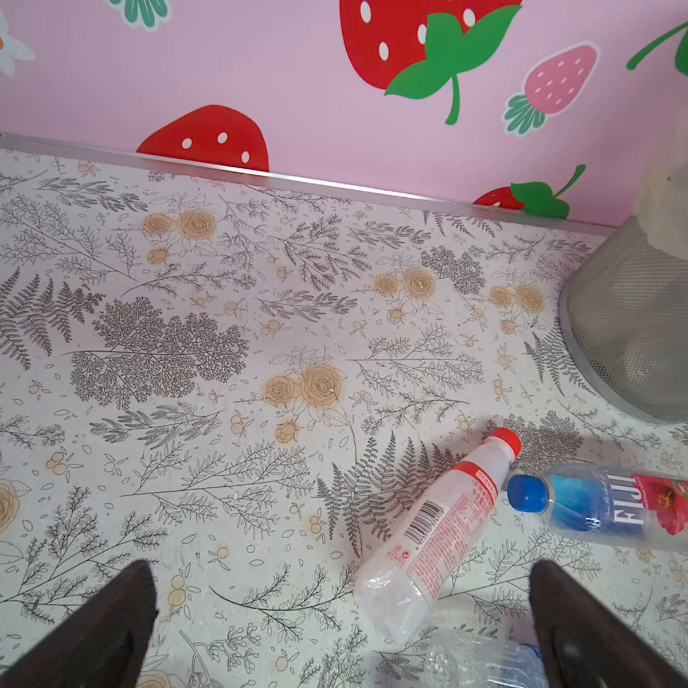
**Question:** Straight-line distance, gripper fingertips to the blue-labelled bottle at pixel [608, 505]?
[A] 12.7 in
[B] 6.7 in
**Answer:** [A]

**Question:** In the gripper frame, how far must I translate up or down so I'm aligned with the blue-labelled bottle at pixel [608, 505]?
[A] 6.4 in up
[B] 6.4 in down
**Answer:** [B]

